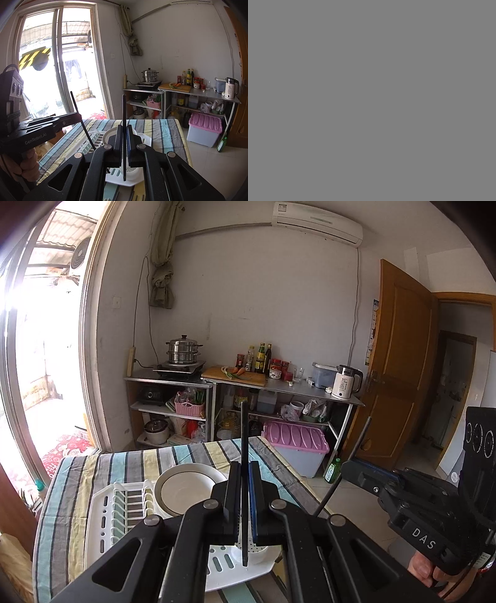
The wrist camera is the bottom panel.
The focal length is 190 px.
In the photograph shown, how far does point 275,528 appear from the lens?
68mm

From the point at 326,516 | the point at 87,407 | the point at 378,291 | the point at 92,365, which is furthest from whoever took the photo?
the point at 378,291

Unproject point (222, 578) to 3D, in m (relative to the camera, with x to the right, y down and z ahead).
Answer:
(-0.040, 0.280, 0.241)

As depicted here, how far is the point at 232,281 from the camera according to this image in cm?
134.7

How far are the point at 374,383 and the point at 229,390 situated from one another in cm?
120.7

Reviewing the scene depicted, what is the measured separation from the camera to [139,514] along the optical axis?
33.3 centimetres

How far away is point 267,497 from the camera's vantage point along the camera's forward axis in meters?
0.085

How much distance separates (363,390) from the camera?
50.38 inches

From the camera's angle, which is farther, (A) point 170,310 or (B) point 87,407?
(A) point 170,310

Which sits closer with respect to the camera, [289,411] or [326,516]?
[326,516]

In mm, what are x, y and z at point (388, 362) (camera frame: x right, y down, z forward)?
(1133, -432, 1145)

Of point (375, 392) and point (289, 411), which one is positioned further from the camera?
point (289, 411)

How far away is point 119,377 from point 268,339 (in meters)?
1.264

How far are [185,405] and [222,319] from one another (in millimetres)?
817

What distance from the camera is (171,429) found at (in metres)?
1.661

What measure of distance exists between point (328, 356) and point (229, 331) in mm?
915

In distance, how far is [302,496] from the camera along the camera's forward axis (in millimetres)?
464

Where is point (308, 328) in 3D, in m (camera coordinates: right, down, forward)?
(0.544, -0.770, 1.457)

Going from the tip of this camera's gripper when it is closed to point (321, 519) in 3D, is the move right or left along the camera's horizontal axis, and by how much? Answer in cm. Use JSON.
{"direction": "right", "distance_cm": 3.4}

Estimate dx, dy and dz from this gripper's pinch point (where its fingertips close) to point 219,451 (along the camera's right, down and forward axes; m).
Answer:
(-0.084, 0.074, 0.468)

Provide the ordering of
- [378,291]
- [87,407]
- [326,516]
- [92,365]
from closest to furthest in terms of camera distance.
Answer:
[326,516] → [92,365] → [87,407] → [378,291]

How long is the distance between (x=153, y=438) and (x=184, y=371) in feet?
2.296

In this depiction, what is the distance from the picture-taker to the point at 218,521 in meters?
0.073

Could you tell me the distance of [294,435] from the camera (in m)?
1.506

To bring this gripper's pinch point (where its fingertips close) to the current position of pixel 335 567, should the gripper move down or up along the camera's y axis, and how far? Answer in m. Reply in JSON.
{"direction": "down", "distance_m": 0.020}

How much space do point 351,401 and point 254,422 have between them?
2.833 feet

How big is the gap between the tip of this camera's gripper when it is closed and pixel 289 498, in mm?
385
